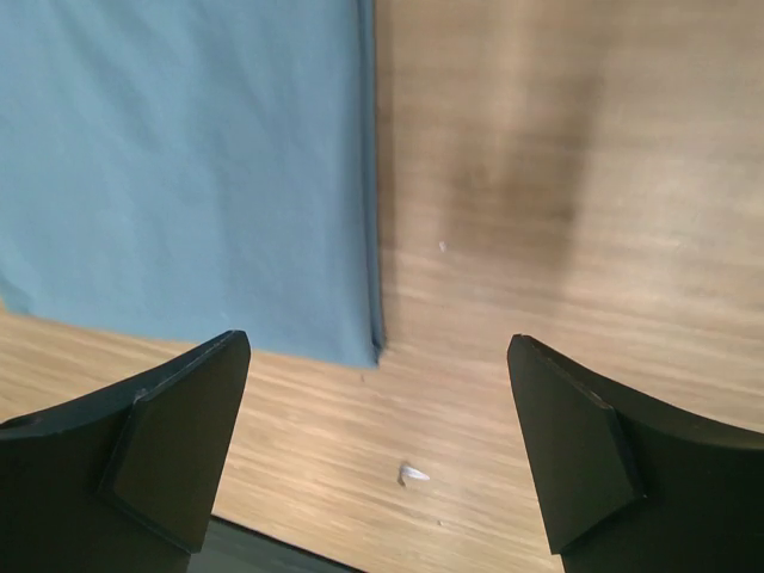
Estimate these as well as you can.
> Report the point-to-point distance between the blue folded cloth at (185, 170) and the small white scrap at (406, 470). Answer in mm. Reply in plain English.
About 191 millimeters apart.
